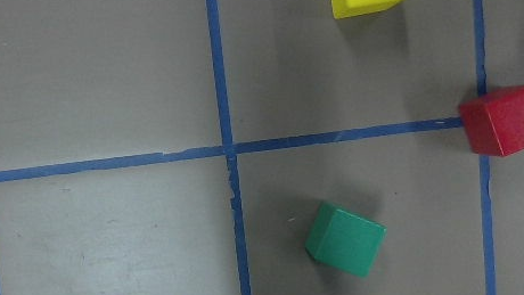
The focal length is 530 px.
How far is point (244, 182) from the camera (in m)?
0.50
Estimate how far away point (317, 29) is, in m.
0.48
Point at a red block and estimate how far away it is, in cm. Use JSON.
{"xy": [505, 121], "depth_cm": 44.9}
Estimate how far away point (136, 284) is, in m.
0.51
